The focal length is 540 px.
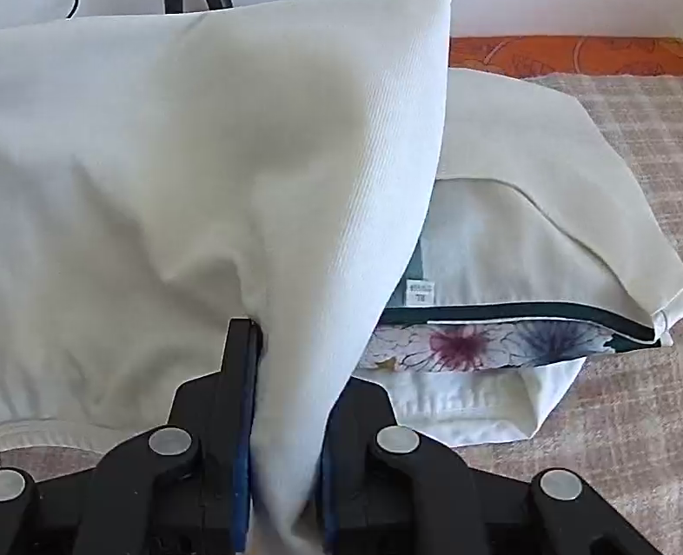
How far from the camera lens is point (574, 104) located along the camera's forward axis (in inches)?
12.37

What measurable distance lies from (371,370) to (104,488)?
0.185 metres

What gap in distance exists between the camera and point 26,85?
152mm

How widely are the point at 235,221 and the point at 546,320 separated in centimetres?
16.1

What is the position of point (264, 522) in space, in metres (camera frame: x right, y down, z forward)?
(-0.013, 0.046, 0.092)

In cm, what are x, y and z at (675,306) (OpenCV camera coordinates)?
(15.2, 1.8, 21.0)

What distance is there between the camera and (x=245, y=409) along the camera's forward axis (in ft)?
0.297

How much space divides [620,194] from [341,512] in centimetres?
25.0

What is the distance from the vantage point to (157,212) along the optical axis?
14.2 cm

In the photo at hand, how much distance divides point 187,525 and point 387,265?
5.8 cm

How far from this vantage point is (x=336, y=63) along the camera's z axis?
0.118 meters

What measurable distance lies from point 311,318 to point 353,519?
0.036m

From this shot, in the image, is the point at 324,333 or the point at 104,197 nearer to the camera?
the point at 324,333

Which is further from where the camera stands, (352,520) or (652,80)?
(652,80)

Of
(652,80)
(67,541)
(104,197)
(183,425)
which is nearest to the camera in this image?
(67,541)

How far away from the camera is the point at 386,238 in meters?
0.101

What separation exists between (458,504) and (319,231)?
0.056 m

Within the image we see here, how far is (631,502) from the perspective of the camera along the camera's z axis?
21.7cm

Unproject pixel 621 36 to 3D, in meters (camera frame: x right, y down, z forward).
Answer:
(0.305, -0.238, 0.468)

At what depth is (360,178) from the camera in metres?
0.101

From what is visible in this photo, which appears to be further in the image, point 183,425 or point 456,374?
point 456,374

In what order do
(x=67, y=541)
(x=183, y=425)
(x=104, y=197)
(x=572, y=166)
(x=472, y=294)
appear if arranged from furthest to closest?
(x=572, y=166), (x=472, y=294), (x=104, y=197), (x=183, y=425), (x=67, y=541)

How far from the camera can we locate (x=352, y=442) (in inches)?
3.43
